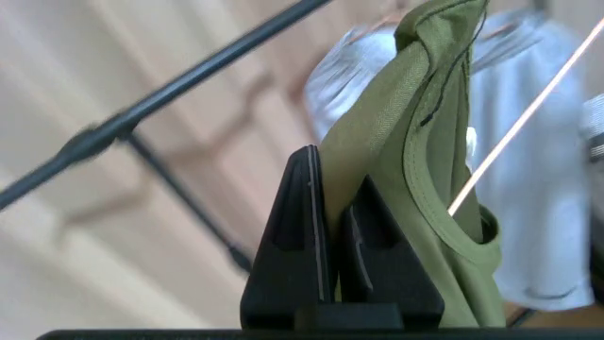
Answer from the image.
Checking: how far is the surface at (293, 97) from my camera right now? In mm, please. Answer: 625 millimetres, roughly.
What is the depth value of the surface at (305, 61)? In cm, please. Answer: Around 63.9 centimetres.
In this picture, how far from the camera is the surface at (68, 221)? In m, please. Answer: Depth: 0.535 metres.
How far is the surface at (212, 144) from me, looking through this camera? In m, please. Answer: Estimated at 0.666 metres.
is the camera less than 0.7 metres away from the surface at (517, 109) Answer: Yes.
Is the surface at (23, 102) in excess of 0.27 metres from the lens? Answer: Yes.
